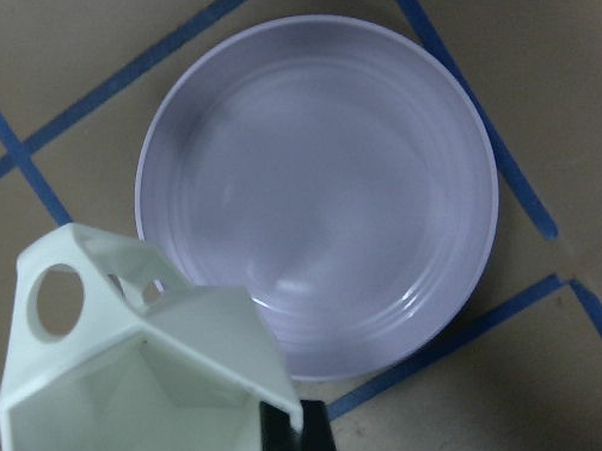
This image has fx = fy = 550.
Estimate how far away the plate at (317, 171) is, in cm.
30.1
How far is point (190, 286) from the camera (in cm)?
24.1
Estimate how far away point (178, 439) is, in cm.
19.9
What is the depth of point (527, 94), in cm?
31.2
